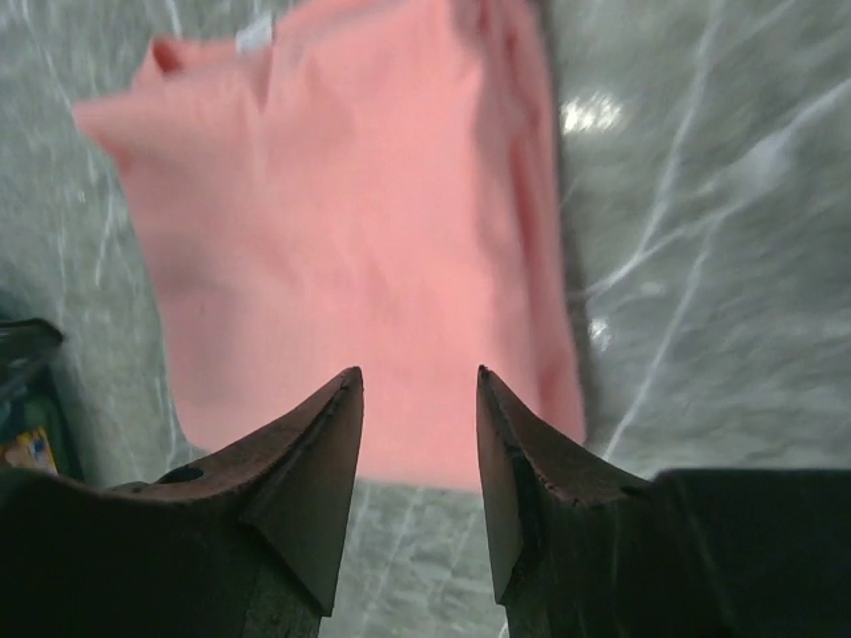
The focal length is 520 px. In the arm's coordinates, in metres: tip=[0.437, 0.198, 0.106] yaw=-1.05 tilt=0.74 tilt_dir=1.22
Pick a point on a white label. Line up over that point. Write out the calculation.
White label: pixel (258, 33)
Spot straight below the gripper: (513, 314)
Offset right in the picture ~ -0.141 m
Offset up in the picture ~ 0.113 m
Picture right, in the arm's axes = (cos(yaw), sin(yaw)) = (cos(-1.05), sin(-1.05)) = (0.498, -0.867)
Picture up, in the arm's axes = (-sin(yaw), cos(yaw)) = (0.867, 0.498)
Move = offset right * picture right + offset up * picture up = -0.141 * (0.498, -0.867) + 0.113 * (0.867, 0.498) = (0.028, 0.179) m
Target = tip + move = (0.437, 0.198) + (0.028, 0.179) = (0.465, 0.377) m
Distance to move = sqrt(0.028**2 + 0.179**2) = 0.181 m
Already lined up (within 0.02 m)? 0.181 >= 0.02, so no
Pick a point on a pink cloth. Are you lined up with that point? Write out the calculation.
Pink cloth: pixel (341, 185)
Spot straight below the gripper: (513, 314)
Offset right in the picture ~ -0.087 m
Offset up in the picture ~ 0.046 m
Picture right, in the arm's axes = (cos(yaw), sin(yaw)) = (cos(-1.05), sin(-1.05)) = (0.498, -0.867)
Picture up, in the arm's axes = (-sin(yaw), cos(yaw)) = (0.867, 0.498)
Move = offset right * picture right + offset up * picture up = -0.087 * (0.498, -0.867) + 0.046 * (0.867, 0.498) = (-0.003, 0.098) m
Target = tip + move = (0.437, 0.198) + (-0.003, 0.098) = (0.434, 0.296) m
Distance to move = sqrt((-0.003)**2 + 0.098**2) = 0.098 m
Lined up (within 0.02 m)? 0.098 >= 0.02, so no
